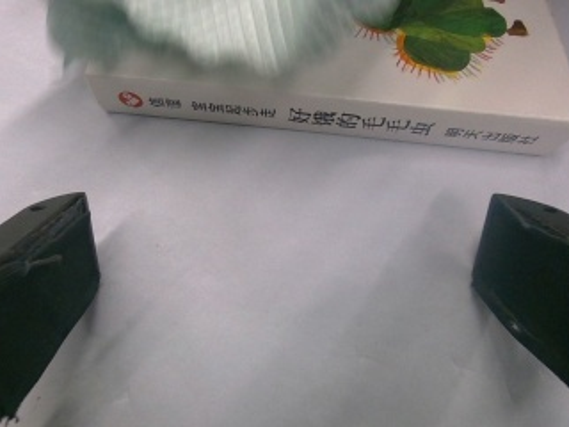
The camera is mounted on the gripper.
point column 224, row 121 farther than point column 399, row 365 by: 21 millimetres
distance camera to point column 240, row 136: 112 millimetres
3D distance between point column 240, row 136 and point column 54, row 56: 68 millimetres
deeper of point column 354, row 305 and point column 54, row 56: Point column 54, row 56
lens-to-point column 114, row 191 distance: 102 millimetres
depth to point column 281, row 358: 89 millimetres
